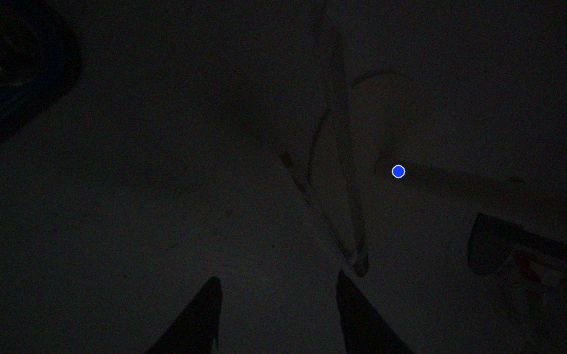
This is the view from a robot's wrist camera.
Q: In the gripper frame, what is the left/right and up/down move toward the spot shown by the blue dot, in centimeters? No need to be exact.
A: right by 9 centimetres, then up by 2 centimetres
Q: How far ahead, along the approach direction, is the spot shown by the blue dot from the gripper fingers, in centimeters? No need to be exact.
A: 7 centimetres
